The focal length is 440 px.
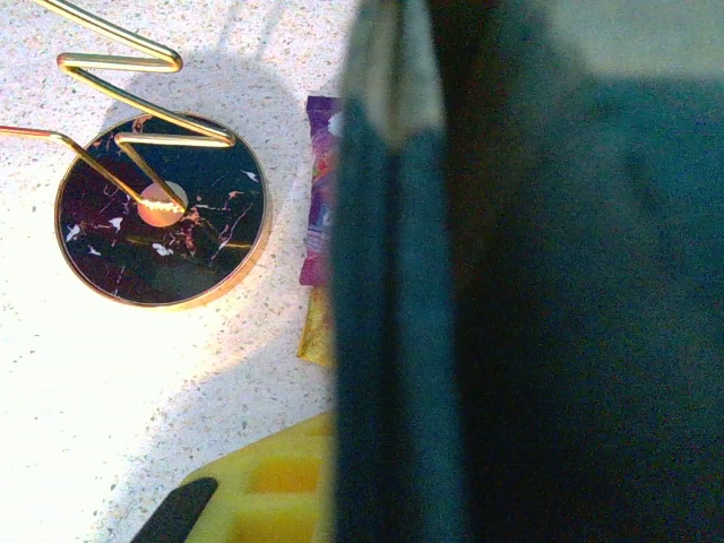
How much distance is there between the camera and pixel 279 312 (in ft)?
1.08

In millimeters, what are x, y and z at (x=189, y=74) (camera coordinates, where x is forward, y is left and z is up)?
(372, 147, 167)

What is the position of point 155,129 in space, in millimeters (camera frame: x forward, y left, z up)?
(336, 159, 109)

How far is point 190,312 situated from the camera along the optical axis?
327mm

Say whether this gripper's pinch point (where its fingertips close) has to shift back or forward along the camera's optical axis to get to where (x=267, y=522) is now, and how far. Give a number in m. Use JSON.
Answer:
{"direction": "back", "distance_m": 0.035}

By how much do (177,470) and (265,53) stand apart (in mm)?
338

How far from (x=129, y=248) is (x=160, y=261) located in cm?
2.5

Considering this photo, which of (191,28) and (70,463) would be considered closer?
(70,463)

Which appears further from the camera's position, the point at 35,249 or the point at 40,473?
the point at 35,249

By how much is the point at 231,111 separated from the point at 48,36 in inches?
6.85

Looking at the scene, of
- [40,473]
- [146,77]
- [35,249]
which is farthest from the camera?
[146,77]

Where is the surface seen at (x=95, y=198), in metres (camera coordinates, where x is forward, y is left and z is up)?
(0.322, 0.196, 0.053)

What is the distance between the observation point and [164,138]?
0.23 metres

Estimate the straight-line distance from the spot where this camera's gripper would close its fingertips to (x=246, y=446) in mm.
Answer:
243

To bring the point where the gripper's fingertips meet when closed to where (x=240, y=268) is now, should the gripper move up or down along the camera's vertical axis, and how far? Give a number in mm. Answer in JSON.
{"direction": "up", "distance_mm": 36}

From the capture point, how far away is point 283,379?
0.32m

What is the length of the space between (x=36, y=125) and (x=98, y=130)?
0.05m

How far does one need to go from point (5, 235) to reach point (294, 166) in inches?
8.93

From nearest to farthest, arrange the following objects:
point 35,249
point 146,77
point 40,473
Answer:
point 40,473 → point 35,249 → point 146,77

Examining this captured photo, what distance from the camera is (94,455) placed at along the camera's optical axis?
0.30 metres

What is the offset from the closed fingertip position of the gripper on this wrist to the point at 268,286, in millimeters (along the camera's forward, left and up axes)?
(241, 72, 22)

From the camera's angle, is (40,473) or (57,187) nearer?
(40,473)

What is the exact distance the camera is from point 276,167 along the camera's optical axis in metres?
0.36

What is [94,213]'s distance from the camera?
1.047 feet

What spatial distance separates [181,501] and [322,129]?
0.31 metres

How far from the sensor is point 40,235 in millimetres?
334

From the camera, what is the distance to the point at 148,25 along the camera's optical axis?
381 millimetres
